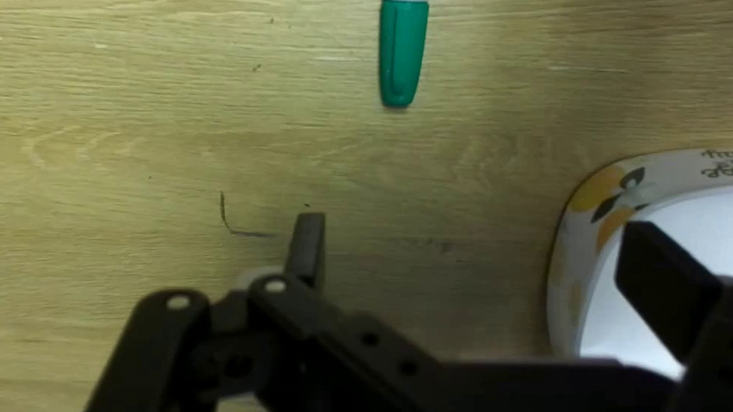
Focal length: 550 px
What is the distance between the spot at (262, 300) and the spot at (26, 3), measured point to point in m? Round it. Number only.
Answer:
0.24
Which of the spot at (262, 300) and the spot at (444, 223) is the camera farther from?
Answer:
spot at (444, 223)
the depth at the spot at (26, 3) in m? Round it. Number only.
Answer:
0.26
Give the depth of the spot at (3, 124) relative to the camera. In m, please. Round it. Number only.
Answer:
0.29
What's the depth to the spot at (120, 219) in m? Round it. Number only.
Answer:
0.31
